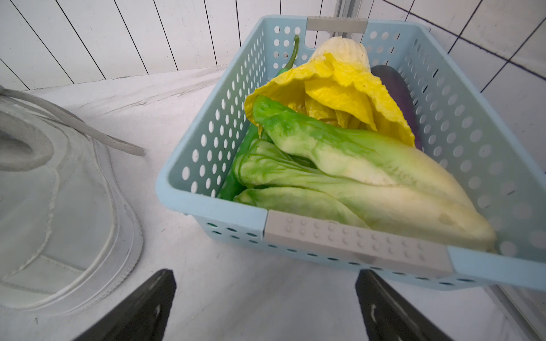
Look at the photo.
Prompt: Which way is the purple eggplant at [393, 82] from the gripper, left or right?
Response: right

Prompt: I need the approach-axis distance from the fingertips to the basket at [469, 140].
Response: 7.5 cm

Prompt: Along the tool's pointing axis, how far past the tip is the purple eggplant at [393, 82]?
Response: 18.9 cm

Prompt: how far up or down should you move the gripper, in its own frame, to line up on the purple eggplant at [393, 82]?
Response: up by 7.4 cm

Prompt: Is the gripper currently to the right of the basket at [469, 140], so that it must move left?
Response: no

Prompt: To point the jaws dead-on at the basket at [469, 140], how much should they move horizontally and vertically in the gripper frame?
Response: right by 15.1 cm, then up by 4.3 cm

